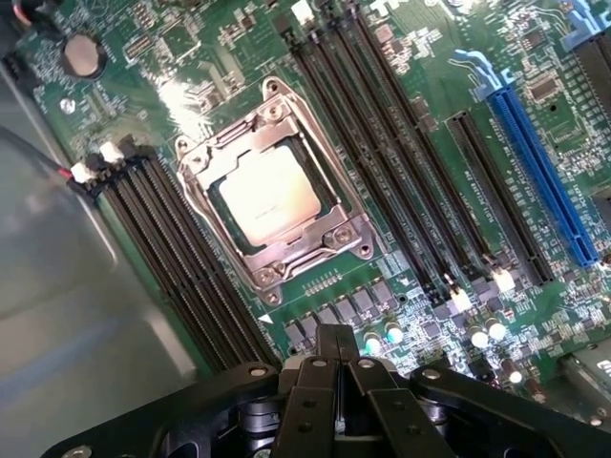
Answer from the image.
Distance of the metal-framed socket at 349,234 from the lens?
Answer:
Depth: 18.7 centimetres.
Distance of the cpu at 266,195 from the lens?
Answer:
Depth: 18.8 centimetres.
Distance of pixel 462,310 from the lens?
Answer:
Depth: 17.2 centimetres.
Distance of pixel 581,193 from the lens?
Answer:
Depth: 17.3 centimetres.
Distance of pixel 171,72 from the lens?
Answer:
Depth: 19.3 centimetres.
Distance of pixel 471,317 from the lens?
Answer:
Depth: 19.0 centimetres.
